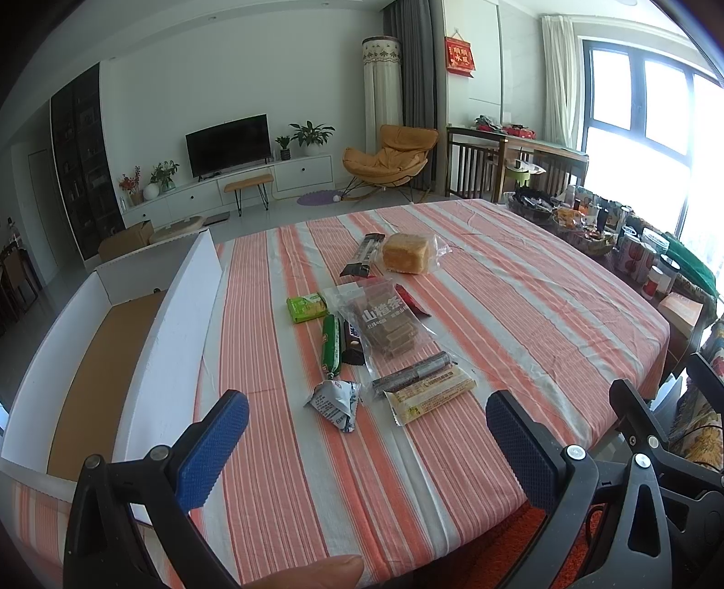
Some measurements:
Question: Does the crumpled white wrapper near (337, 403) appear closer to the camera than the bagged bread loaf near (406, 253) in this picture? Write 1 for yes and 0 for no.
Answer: 1

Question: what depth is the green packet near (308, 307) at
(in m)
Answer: It's roughly 0.395 m from the lens.

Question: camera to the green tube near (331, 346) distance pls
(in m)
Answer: Around 0.318 m.

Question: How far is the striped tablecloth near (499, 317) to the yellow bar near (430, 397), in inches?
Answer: ~7.4 in

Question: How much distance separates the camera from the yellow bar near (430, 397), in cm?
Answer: It's 25.6 cm away.

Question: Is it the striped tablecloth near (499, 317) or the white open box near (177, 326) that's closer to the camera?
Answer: That would be the white open box.

